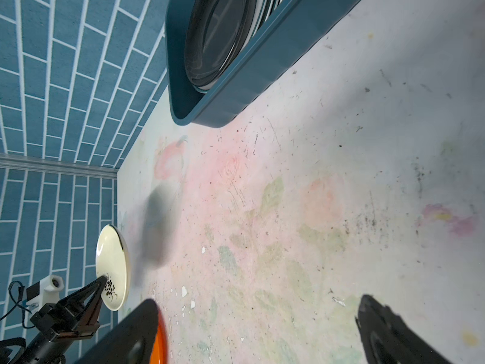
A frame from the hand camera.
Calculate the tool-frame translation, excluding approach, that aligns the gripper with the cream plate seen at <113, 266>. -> 27.6 cm left, 22.2 cm down
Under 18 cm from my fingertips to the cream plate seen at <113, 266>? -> no
